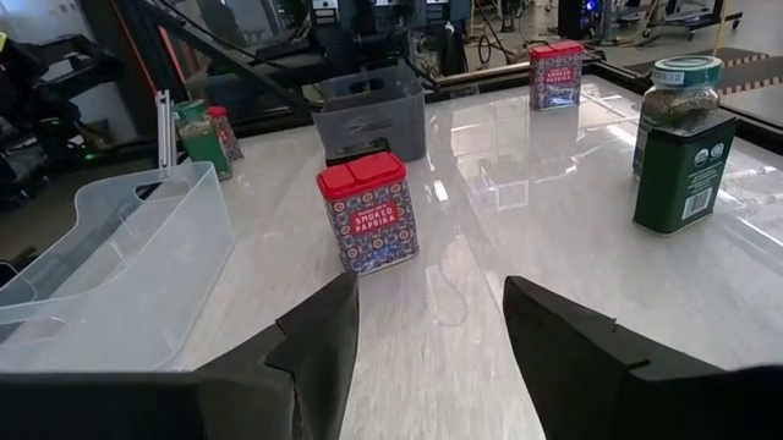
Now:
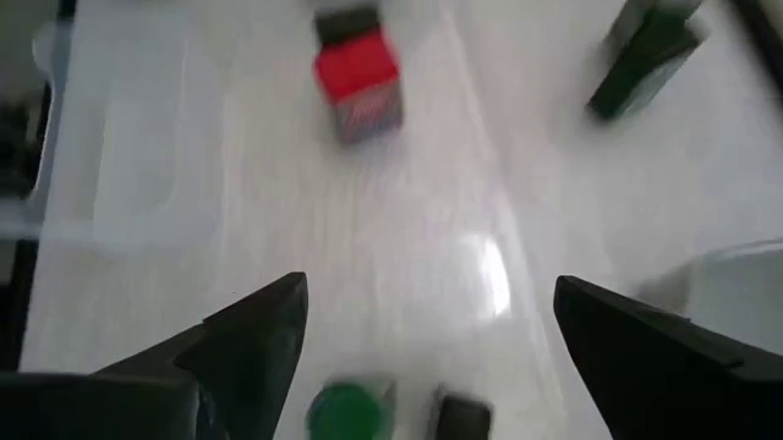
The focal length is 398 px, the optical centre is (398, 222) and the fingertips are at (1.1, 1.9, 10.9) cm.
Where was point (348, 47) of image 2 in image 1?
[352, 160]
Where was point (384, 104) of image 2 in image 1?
[391, 213]
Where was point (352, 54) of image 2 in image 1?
[356, 163]
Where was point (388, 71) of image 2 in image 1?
[391, 174]
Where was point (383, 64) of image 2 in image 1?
[386, 167]
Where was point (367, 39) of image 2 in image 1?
[373, 154]
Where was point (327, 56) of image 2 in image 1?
[329, 170]
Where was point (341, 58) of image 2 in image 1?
[344, 167]
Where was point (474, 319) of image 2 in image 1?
out of view
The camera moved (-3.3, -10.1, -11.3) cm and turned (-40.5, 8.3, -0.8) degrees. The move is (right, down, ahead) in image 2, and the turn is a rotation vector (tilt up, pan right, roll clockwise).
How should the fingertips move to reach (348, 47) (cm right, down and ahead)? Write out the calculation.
Same point in image 1: (352, 160)
Lens distortion: small
With the camera's turn undone = (352, 160) rotated by (40.5, -8.3, 0.8) degrees = (252, -256)
Shift in y = -256 - 47 = -303 px
Pixels from centre = -256 - 222 = -478 px
Depth = (focal length · move down - pixels from centre · move ahead) / shift = (398 · (-10.1) - (-478) · (-11.3)) / (-303) = (-4019.8 - 5401.4) / (-303) = -9421.2 / (-303) = 31.1 cm
Right of the camera ≈ -4.0 cm
Down from the camera ≈ -13.8 cm
From the fingertips = (right, down, depth) - fingertips = (-4.0, -13.8, 31.1) - (1.1, 1.9, 10.9) = (-5.1, -15.7, 20.2) cm
Would the fingertips close on that exact spot? no
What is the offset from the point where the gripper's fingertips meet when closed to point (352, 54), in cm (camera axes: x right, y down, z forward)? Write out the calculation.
Same point in image 1: (356, 163)
Lens distortion: small
With the camera's turn undone = (356, 163) rotated by (40.5, -8.3, 0.8) degrees = (259, -248)
Shift in y = -248 - 54 = -302 px
Pixels from centre = -248 - 222 = -470 px
Depth = (focal length · move down - pixels from centre · move ahead) / shift = (398 · (-10.1) - (-470) · (-11.3)) / (-302) = (-4019.8 - 5311) / (-302) = -9330.8 / (-302) = 30.9 cm
Right of the camera = (x - centre x) · depth / focal length = (352 - 398) · 30.9 / 398 = -3.6 cm
Down from the camera = (y - centre y) · depth / focal length = (54 - 222) · 30.9 / 398 = -13.0 cm
From the fingertips = (right, down, depth) - fingertips = (-3.6, -13.0, 30.9) - (1.1, 1.9, 10.9) = (-4.7, -14.9, 20.0) cm
Would the fingertips close on that exact spot? no
